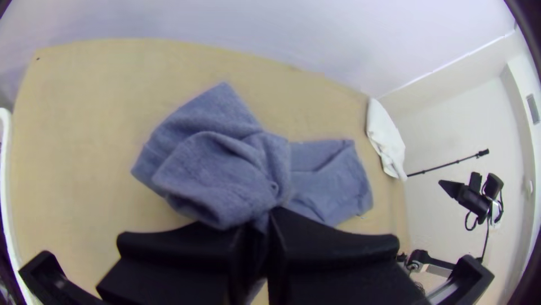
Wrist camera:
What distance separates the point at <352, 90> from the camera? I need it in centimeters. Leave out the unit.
61.6
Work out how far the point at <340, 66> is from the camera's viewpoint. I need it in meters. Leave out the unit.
0.657
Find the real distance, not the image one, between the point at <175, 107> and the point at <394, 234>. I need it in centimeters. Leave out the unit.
79.8
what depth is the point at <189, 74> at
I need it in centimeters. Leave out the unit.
29.5
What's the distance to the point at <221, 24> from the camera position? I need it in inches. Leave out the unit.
15.6
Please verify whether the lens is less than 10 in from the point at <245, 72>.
no
